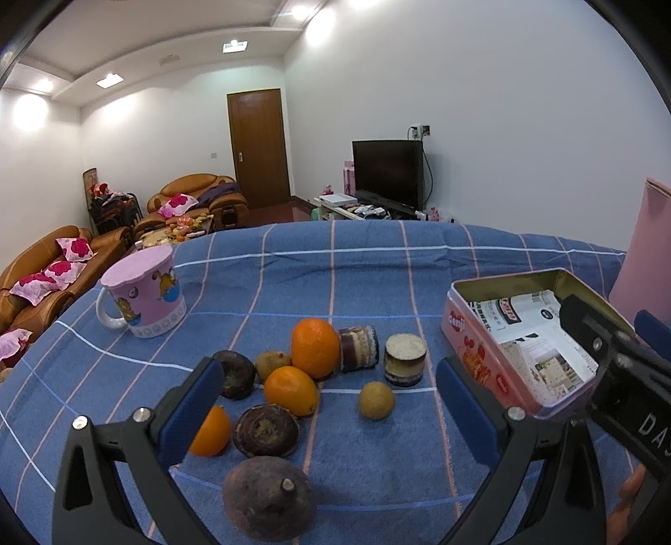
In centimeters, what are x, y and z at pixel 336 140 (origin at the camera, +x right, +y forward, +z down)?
(9.4, 242.0, -155.6)

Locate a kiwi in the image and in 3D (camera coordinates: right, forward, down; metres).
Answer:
(273, 364), at (-0.042, 0.186, 0.059)

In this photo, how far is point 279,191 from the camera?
166.00 inches

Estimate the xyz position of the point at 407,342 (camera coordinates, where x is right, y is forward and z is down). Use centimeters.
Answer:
(6.1, 18.8, 4.3)

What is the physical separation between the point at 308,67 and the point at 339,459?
3.780m

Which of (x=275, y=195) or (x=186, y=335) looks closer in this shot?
(x=186, y=335)

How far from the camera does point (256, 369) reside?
18.8cm

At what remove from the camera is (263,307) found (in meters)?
0.282

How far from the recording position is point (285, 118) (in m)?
3.647

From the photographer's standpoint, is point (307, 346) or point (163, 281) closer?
point (307, 346)

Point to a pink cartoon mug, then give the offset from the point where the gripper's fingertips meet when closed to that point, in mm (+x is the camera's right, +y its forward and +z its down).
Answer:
(145, 291), offset (-195, 94, -29)

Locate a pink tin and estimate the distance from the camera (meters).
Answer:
[478,361], 0.168 meters

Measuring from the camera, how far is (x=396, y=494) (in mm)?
109

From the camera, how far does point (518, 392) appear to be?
118 mm

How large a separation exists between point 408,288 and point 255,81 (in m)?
4.614

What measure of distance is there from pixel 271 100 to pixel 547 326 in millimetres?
4654

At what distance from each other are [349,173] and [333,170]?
61.9 cm

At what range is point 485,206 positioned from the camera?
1.145 metres

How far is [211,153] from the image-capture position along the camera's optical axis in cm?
339.5

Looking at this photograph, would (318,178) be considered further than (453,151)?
Yes

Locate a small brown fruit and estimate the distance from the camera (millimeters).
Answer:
[376,399], 154 millimeters
